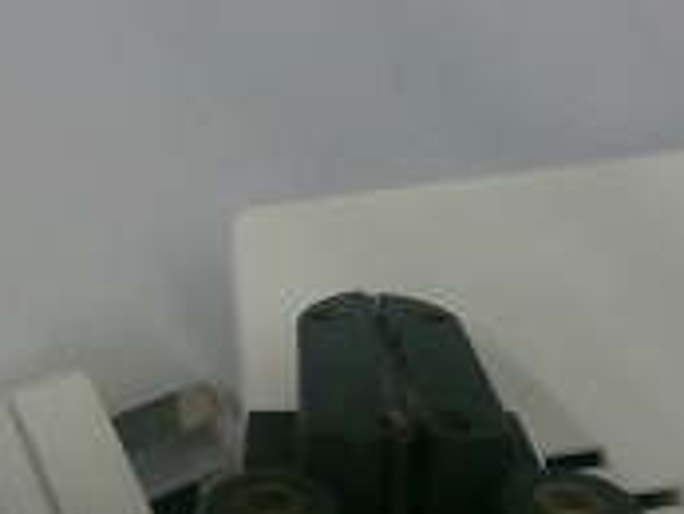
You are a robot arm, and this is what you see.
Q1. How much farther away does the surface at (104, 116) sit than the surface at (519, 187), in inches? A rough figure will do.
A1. 1

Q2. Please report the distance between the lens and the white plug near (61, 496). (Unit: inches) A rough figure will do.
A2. 4

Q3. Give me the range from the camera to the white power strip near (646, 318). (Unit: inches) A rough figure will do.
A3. 5

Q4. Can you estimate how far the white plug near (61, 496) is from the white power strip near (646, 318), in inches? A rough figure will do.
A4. 3

